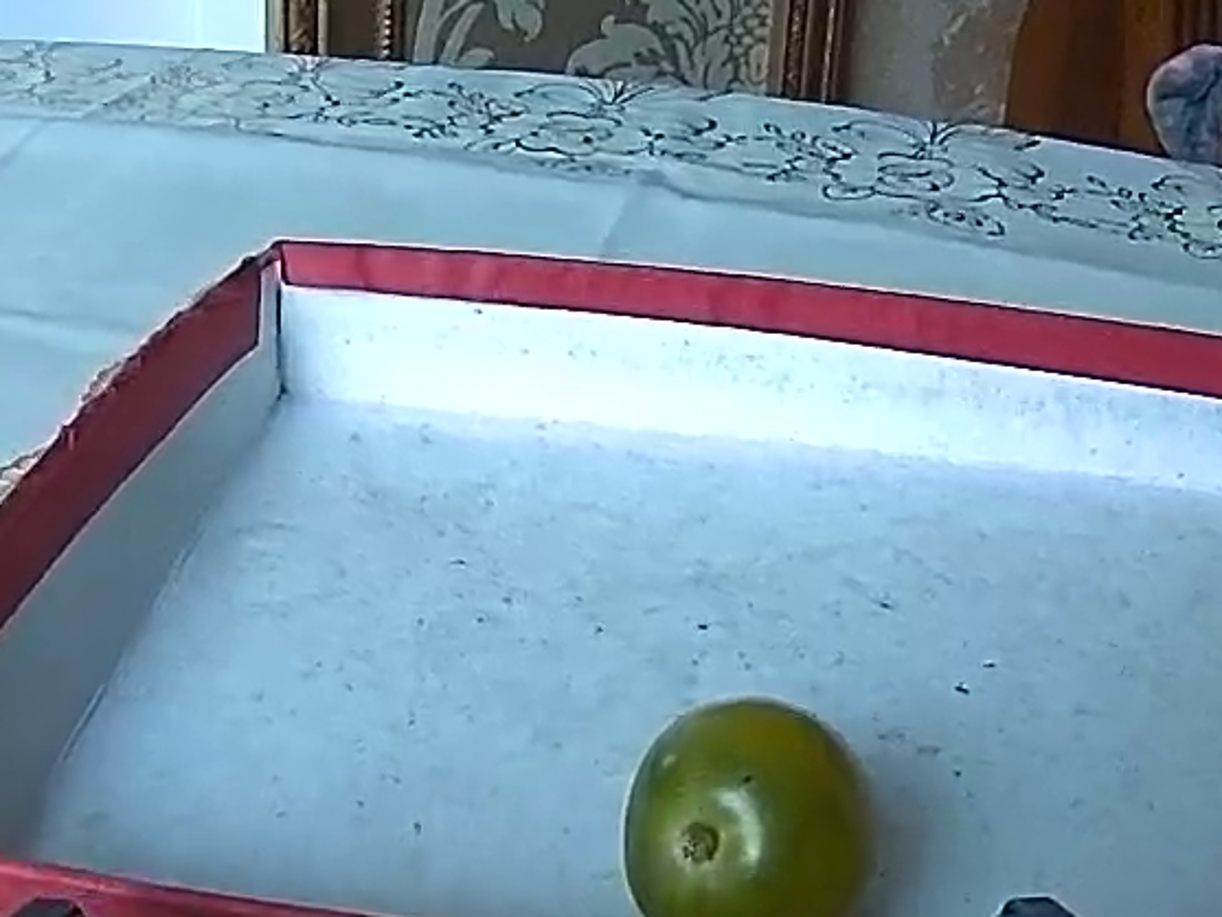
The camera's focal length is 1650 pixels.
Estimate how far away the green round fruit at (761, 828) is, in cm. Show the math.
True span ≈ 3.1 cm
Edges: (626, 828), (869, 828)
Span in the image = 869 - 626 = 243 px
Depth = focal length × true span / span in the image = 1650 × 3.1 / 243 = 21.0 cm
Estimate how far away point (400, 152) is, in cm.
52.2
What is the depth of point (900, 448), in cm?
34.3
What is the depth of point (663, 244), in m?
0.460
